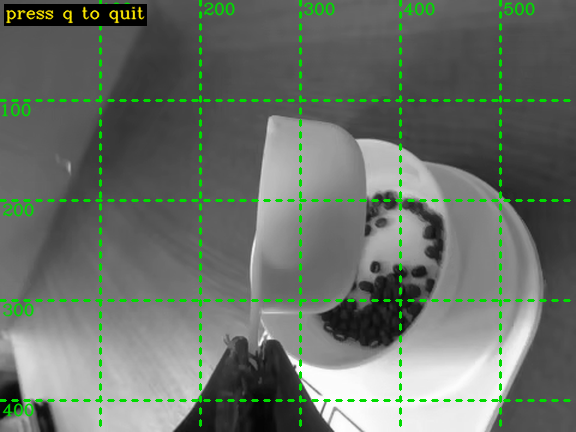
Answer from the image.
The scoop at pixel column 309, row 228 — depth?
around 102 mm
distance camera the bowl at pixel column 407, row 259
around 219 mm
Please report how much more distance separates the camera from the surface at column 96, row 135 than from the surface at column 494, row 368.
around 624 mm
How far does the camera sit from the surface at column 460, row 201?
around 212 mm
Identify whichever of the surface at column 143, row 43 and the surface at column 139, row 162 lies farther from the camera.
the surface at column 143, row 43
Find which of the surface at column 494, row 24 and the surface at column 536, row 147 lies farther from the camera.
the surface at column 494, row 24
